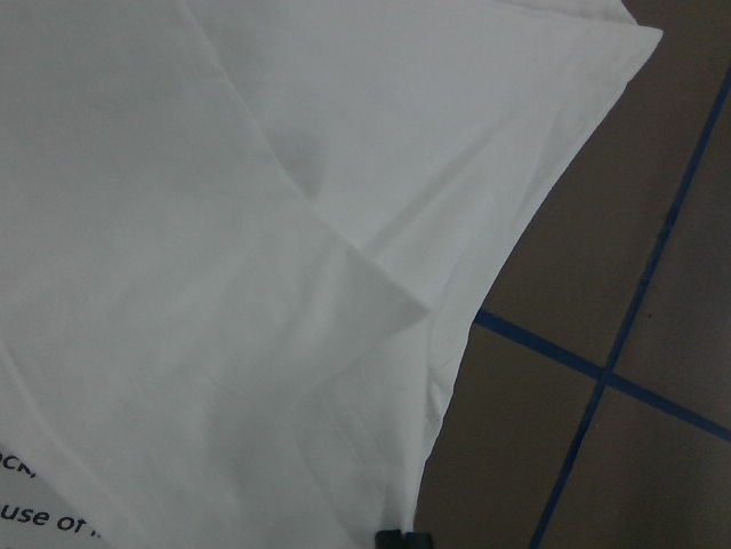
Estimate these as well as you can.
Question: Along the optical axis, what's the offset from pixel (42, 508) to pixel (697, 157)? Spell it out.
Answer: Seventeen centimetres.

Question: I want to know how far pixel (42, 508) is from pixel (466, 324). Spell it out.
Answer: Twenty-three centimetres.

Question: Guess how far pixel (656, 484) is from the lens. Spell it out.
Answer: Forty-four centimetres.

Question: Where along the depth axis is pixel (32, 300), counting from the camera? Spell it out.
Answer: Twenty-two centimetres.

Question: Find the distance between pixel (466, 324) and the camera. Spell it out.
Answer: Thirty-two centimetres.

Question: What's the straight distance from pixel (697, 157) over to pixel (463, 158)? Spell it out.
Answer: Twenty-two centimetres.

